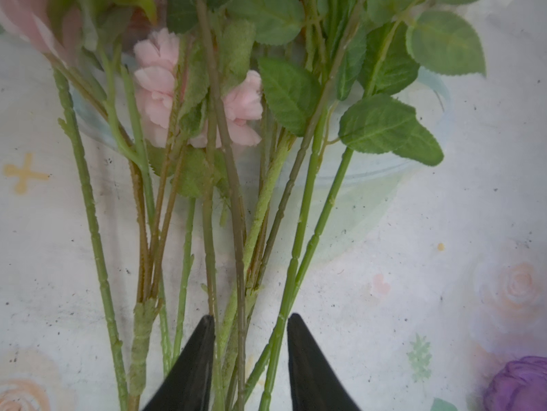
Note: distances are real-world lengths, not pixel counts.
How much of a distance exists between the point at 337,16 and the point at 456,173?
153 millimetres

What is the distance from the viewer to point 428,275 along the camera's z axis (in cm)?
19.8

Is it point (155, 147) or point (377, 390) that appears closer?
point (155, 147)

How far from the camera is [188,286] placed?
150 millimetres

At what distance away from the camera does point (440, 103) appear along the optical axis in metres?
0.20

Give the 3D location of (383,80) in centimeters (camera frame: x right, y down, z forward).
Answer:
(6.6, -7.1, 14.5)

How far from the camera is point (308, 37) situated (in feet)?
0.44

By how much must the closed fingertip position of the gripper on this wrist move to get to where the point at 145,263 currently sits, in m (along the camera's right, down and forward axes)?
(-0.052, -0.022, 0.011)

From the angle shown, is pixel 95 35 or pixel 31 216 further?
pixel 31 216

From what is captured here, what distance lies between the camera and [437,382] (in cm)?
20.3

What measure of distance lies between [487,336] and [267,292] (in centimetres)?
19.4

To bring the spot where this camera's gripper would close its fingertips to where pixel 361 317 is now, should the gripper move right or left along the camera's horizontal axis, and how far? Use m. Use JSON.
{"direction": "right", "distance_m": 0.075}

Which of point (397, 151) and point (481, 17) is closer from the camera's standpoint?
point (397, 151)

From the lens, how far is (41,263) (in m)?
0.13

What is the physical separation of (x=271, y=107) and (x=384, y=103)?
66 millimetres

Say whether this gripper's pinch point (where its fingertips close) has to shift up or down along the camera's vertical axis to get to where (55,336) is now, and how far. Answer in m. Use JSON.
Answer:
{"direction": "down", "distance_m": 0.027}

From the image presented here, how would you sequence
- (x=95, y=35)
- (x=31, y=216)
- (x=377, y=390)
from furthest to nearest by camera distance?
(x=377, y=390)
(x=31, y=216)
(x=95, y=35)

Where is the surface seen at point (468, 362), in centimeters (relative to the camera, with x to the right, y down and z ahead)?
(15.8, 12.0, 21.0)

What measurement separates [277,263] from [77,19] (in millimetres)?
166

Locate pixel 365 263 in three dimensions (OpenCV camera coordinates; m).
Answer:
(0.069, 0.040, 0.184)

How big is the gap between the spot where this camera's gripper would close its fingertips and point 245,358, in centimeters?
6.7

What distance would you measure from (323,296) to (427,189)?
0.12 metres

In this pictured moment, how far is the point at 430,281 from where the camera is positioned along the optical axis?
199mm

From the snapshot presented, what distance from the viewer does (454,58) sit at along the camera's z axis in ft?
0.46

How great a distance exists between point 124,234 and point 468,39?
231 millimetres

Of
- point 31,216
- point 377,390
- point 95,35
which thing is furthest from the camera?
point 377,390

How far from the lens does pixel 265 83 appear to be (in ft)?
0.44
